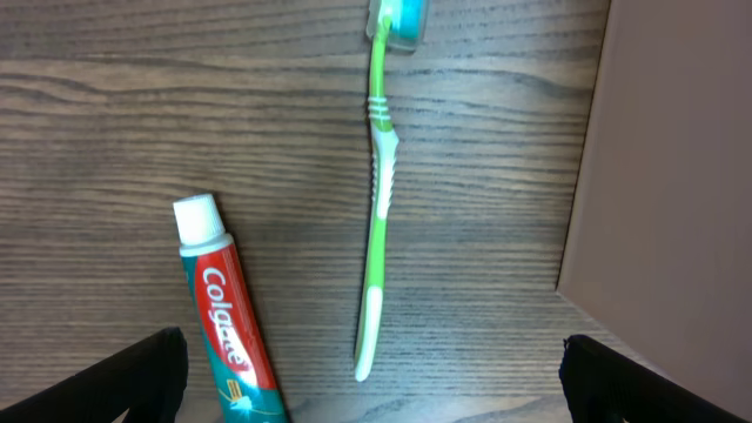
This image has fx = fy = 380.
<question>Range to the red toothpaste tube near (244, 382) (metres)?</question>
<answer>0.171</answer>
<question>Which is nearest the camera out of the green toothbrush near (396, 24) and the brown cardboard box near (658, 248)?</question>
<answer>brown cardboard box</answer>
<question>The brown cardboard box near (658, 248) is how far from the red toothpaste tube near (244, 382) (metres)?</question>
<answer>0.171</answer>
